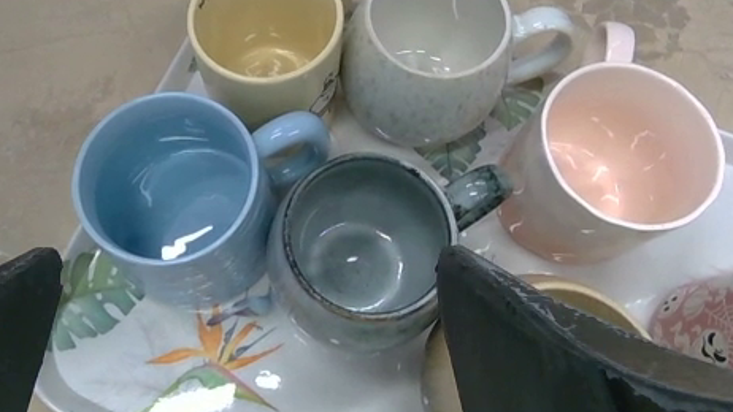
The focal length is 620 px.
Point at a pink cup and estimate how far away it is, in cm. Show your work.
Location: (616, 165)
Edge pixels: (546, 258), (679, 84)
Apparent span = √((679 - 546)² + (258 - 84)²) = 219 px
Physical span ≈ 11.2 cm
Depth = focal length × physical span / apparent span = 620 × 11.2 / 219 = 31.7 cm
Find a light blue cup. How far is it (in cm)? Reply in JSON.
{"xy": [172, 178], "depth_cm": 36.3}
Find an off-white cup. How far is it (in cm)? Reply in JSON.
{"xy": [267, 11], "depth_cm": 36.0}
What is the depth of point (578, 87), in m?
0.316
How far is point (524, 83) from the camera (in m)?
0.403
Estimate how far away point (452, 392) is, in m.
0.268
